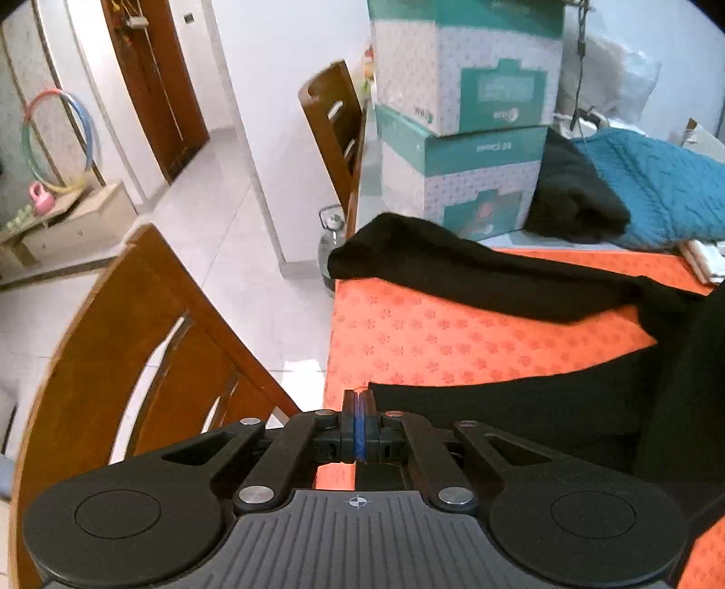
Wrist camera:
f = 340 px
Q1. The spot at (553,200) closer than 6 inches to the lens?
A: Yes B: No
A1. B

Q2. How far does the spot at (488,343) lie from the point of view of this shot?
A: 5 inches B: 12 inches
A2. B

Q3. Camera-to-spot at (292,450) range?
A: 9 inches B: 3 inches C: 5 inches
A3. B

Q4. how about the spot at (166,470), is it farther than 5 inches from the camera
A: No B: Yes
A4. A

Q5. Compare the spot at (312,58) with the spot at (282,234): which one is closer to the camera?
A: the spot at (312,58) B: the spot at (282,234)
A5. A

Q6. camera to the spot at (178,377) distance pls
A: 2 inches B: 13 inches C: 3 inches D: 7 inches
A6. B

